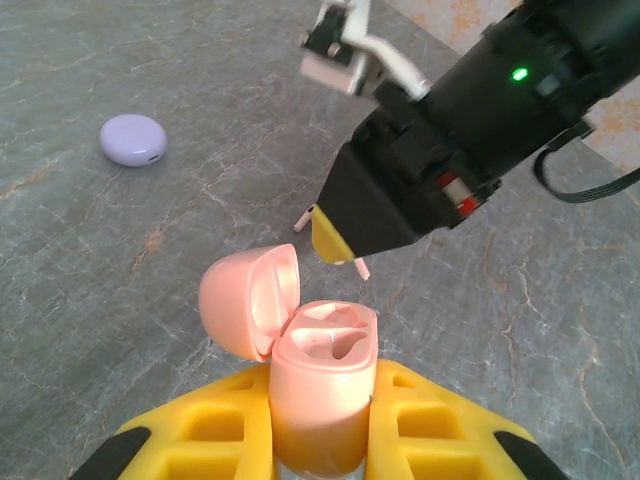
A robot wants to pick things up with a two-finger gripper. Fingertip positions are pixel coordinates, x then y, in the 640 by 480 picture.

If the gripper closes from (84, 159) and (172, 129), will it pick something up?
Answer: Yes

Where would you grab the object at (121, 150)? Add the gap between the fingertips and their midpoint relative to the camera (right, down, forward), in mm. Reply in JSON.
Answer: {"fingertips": [[86, 149], [180, 146]], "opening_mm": 70, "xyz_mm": [-146, -76, 318]}

